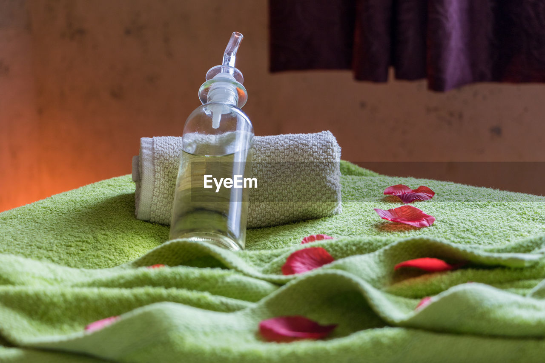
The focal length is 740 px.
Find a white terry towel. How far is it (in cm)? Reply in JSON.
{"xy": [273, 167], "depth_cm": 74.1}
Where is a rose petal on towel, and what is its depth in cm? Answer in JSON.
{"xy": [293, 328], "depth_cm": 48.8}
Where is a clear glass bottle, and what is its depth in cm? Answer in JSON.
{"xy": [215, 159], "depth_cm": 69.8}
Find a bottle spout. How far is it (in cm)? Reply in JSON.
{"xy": [232, 49], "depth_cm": 74.3}
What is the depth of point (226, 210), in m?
0.677
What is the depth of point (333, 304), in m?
0.513
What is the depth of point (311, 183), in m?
0.740
